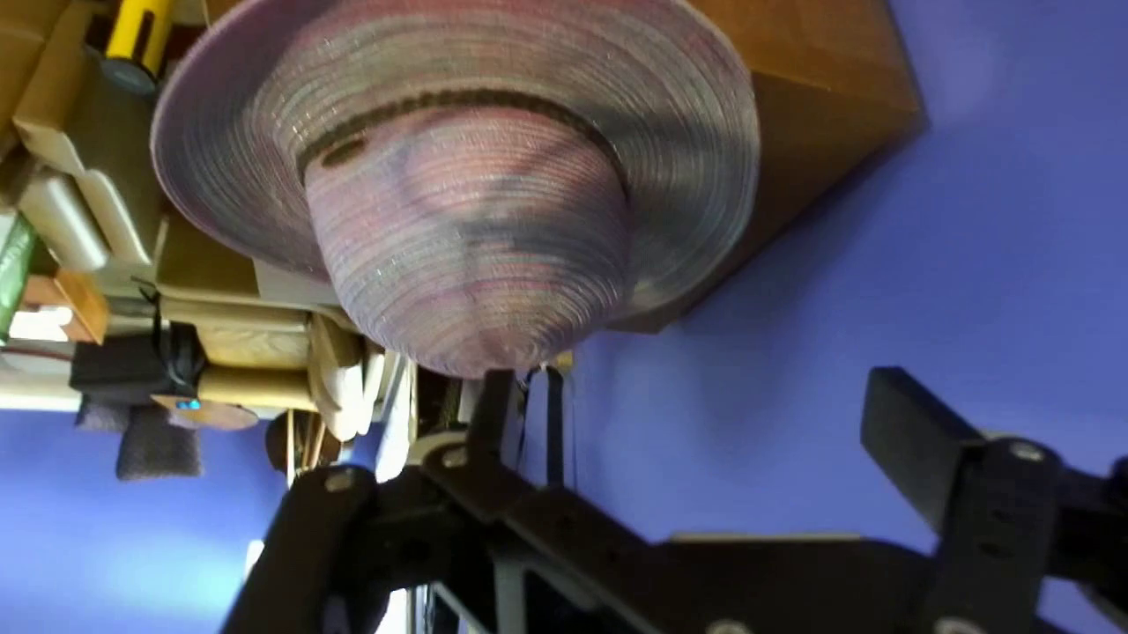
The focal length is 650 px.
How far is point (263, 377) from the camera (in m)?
3.719
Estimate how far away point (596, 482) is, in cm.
93.1
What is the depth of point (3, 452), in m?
3.997
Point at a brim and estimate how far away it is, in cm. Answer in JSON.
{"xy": [300, 62], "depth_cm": 32.0}
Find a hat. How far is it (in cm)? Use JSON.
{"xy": [479, 157], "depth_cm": 33.7}
